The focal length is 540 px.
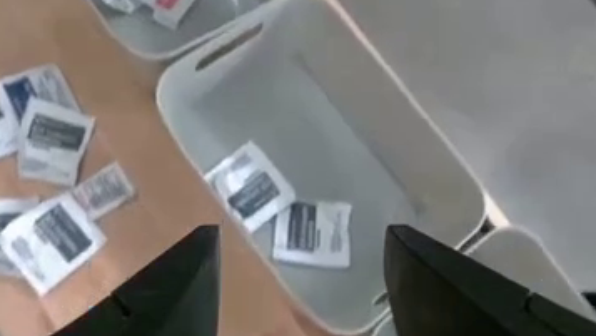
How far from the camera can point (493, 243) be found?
35.4cm

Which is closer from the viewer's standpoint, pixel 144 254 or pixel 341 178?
pixel 144 254

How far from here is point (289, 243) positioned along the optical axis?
1.284ft

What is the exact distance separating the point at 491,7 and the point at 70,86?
4.781 feet

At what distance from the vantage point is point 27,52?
0.386m

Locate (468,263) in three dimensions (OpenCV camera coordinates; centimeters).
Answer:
(2.7, 1.5, 8.8)

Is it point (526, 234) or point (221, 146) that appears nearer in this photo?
point (526, 234)

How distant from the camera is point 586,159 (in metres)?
1.528

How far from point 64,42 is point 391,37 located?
47.33 inches

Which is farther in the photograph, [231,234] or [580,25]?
[580,25]

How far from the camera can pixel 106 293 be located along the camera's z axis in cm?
35.9

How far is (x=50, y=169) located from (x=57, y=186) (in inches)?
0.50

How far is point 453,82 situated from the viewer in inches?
58.81

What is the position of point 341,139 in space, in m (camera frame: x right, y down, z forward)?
(0.033, -0.022, 0.424)

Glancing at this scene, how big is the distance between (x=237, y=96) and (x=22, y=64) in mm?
161

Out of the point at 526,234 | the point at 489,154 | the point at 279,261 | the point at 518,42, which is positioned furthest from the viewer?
the point at 518,42

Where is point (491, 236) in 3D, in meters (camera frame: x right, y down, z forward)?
(0.120, 0.042, 0.348)

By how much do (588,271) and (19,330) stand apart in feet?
4.745

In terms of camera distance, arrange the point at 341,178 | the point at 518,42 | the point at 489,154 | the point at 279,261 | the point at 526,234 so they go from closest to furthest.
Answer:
1. the point at 526,234
2. the point at 279,261
3. the point at 341,178
4. the point at 489,154
5. the point at 518,42

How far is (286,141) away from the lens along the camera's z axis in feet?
1.358

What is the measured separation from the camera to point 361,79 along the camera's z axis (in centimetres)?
38.4

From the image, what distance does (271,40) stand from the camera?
39.0cm

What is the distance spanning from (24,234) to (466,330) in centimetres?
33.8
